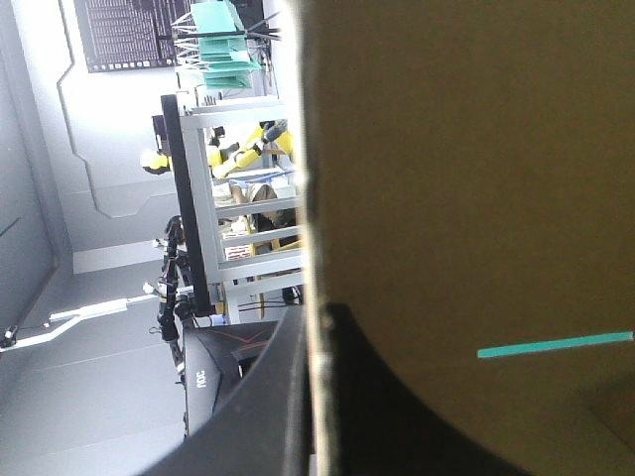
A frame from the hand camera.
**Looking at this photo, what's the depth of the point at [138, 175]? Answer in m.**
Depth: 5.66 meters.

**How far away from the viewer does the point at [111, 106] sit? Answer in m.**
Maybe 5.40 meters.

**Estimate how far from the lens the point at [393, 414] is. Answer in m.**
0.07 meters, roughly.

